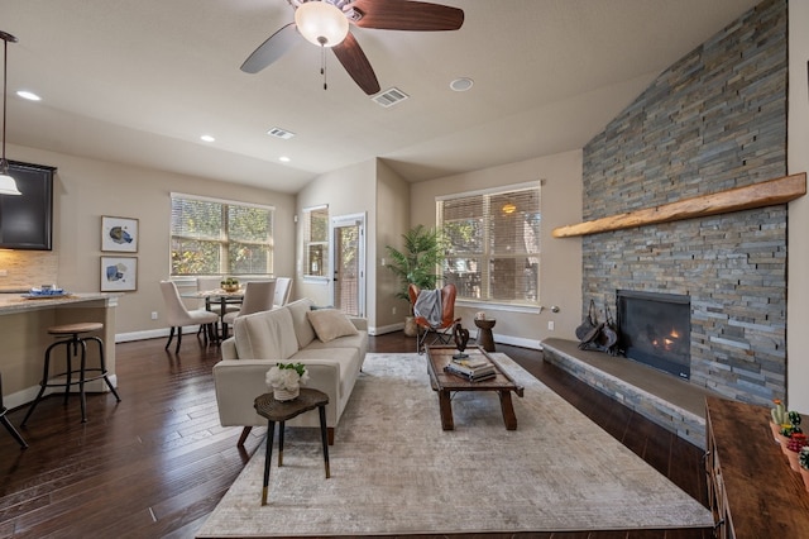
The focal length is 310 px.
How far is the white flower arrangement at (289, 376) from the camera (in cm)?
174.1
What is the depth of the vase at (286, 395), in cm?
174.3
